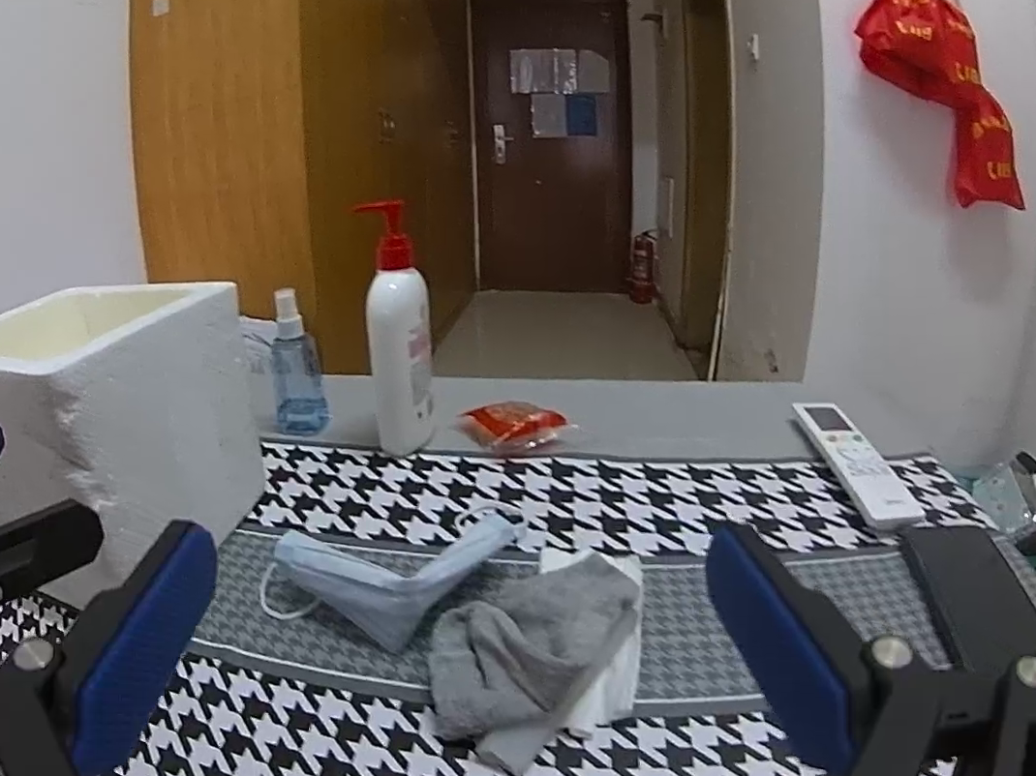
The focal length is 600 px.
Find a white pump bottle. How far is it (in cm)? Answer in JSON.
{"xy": [402, 366], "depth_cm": 44.9}
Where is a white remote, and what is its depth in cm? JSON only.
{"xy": [857, 462], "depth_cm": 37.2}
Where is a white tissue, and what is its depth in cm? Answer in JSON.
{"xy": [615, 685], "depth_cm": 23.8}
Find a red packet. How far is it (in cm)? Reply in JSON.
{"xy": [513, 426], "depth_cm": 46.5}
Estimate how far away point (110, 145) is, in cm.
140.9
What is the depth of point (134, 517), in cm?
27.4
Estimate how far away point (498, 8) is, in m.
3.419
